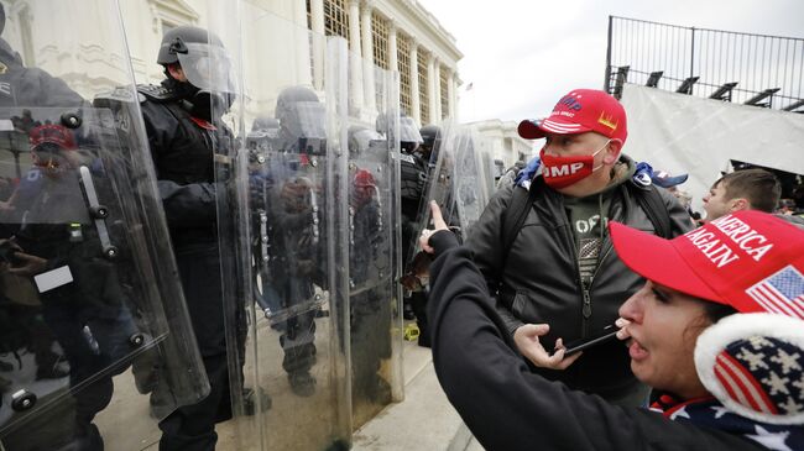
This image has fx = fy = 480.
For the red 'make america great again' hat at (580,116) and point (337,349), whose distance to the camera is larger?
1) point (337,349) 2) the red 'make america great again' hat at (580,116)
-> 1
I need to know which of the clear riot shield at (374,246) and point (56,171) is farther from the camera.
1) point (56,171) 2) the clear riot shield at (374,246)
-> 2
am i right that point (320,278) is further from camera than point (141,355)
1) Yes 2) No
-> 1
What is the Euclidean distance between the clear riot shield at (374,246) and the red 'make america great again' hat at (580,116)?
1) 0.65m 2) 1.04m 3) 1.66m
-> 2
How far from point (320,278) is point (337,349)?
1) 0.27m 2) 0.13m
-> 1
Give the 3D distance separating point (141,355) and point (56,171).
1) 0.19m 2) 0.40m 3) 0.88m
-> 2
